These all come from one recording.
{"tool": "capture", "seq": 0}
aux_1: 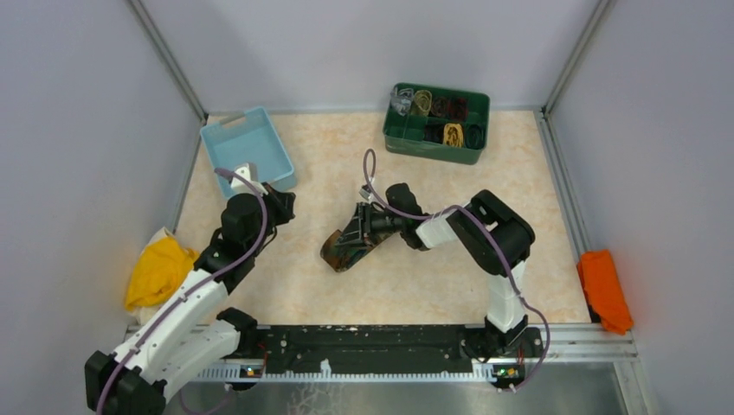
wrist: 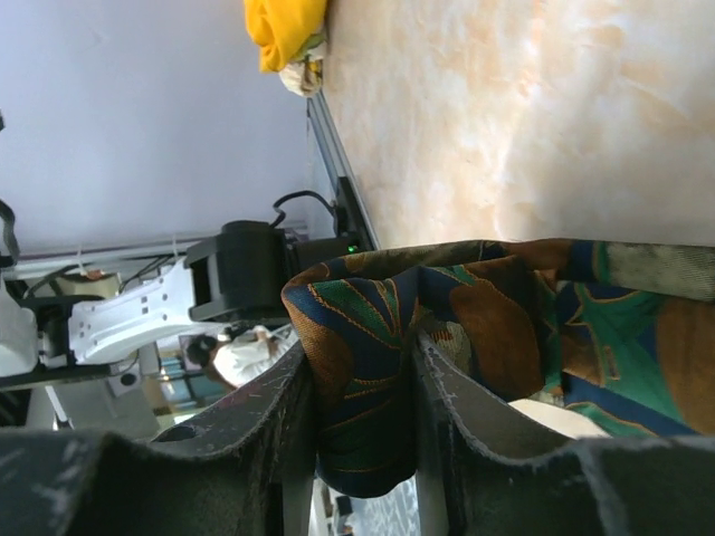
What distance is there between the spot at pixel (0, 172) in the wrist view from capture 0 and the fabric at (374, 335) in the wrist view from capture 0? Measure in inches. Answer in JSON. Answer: {"answer_in": 27.5}
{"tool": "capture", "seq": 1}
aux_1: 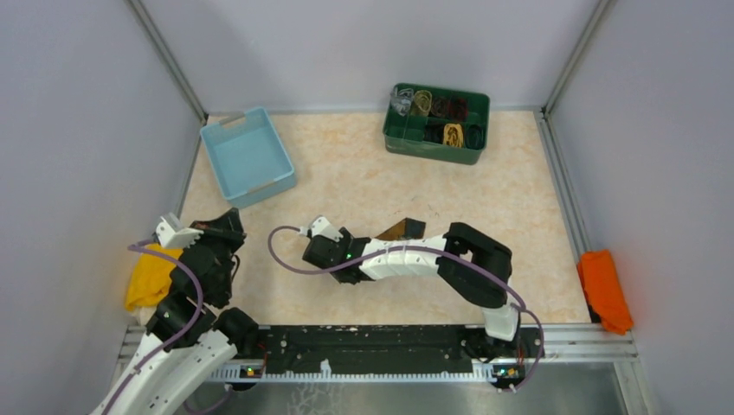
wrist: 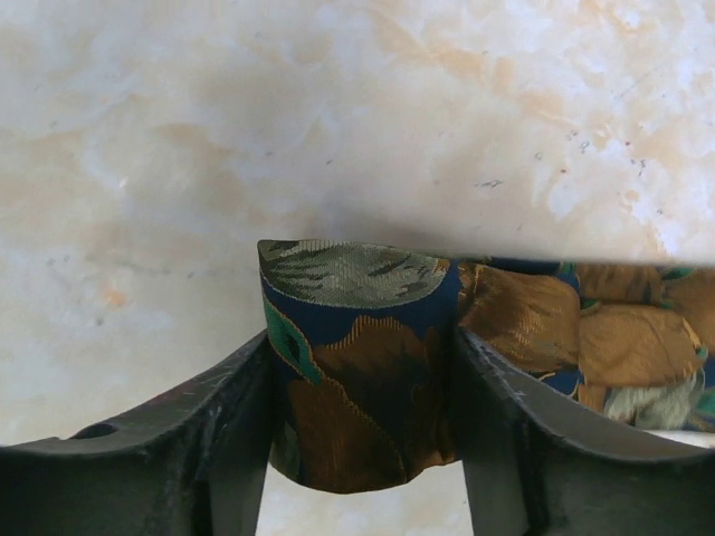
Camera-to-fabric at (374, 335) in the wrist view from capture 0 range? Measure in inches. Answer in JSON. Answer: {"answer_in": 4.7}
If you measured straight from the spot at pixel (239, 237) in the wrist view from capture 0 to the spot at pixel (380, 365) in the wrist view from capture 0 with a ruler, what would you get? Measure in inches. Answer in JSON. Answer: {"answer_in": 12.3}
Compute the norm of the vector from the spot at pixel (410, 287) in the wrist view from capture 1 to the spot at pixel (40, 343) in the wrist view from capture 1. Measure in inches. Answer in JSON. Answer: {"answer_in": 4.4}
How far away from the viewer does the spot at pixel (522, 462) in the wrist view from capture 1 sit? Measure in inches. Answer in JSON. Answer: {"answer_in": 3.0}
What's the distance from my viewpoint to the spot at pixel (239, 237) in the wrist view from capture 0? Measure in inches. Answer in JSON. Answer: {"answer_in": 16.1}
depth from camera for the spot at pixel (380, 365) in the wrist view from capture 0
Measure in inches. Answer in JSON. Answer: {"answer_in": 4.7}
